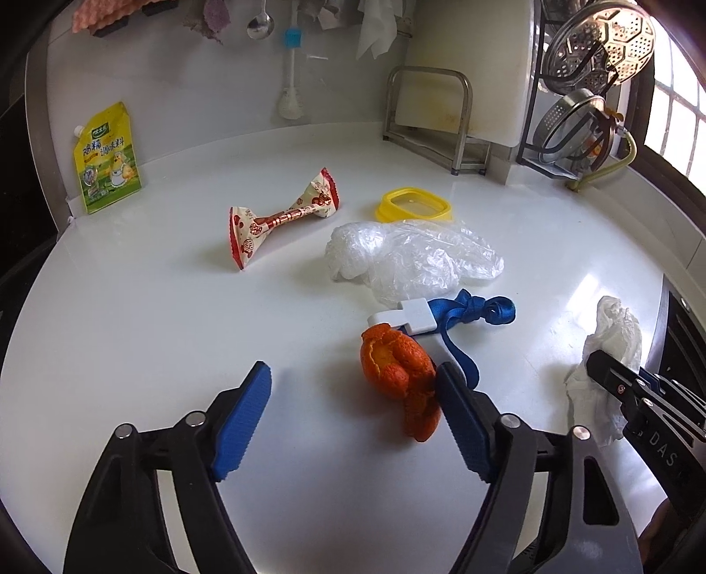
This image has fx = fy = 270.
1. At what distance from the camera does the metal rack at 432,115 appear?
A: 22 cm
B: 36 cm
B: 36 cm
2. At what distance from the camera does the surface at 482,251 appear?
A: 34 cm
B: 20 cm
B: 20 cm
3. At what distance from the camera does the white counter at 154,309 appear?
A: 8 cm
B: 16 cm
B: 16 cm
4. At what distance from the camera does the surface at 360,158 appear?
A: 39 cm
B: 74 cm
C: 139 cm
A: 39 cm
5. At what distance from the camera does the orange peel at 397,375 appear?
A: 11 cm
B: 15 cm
A: 11 cm
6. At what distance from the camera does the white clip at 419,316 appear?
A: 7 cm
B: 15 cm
B: 15 cm
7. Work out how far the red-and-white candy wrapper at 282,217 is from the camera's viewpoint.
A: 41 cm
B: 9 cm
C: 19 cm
C: 19 cm
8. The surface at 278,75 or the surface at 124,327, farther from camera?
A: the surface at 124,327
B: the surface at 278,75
B: the surface at 278,75
